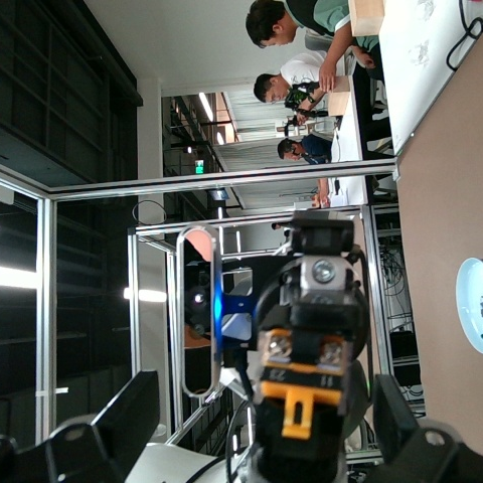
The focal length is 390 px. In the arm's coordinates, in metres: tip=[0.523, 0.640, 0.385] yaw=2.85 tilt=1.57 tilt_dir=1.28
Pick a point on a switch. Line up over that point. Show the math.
Switch: at (307, 386)
Where the gripper would land: (342, 377)
Offset right in the image ≈ -0.001 m
Offset up in the image ≈ 0.007 m (measured in the arm's xy plane; from this camera angle, the point appears below the landing spot)
Image right, in the arm's axes = (cos(yaw), sin(yaw)) = (cos(2.85), sin(2.85)) = (-0.958, 0.287)
Image up, in the arm's axes = (-sin(yaw), cos(yaw)) = (-0.287, -0.958)
Move = offset right × image right + offset up × image up = -0.001 × (-0.958, 0.287) + 0.007 × (-0.287, -0.958) = (-0.001, -0.007) m
New position = tip + move = (0.523, 0.640) + (-0.001, -0.007) = (0.522, 0.633) m
Length of the move = √((-0.001)² + (-0.007)²) = 0.007 m
Lined up to begin with (within 0.02 m)? 0.007 < 0.02, so yes
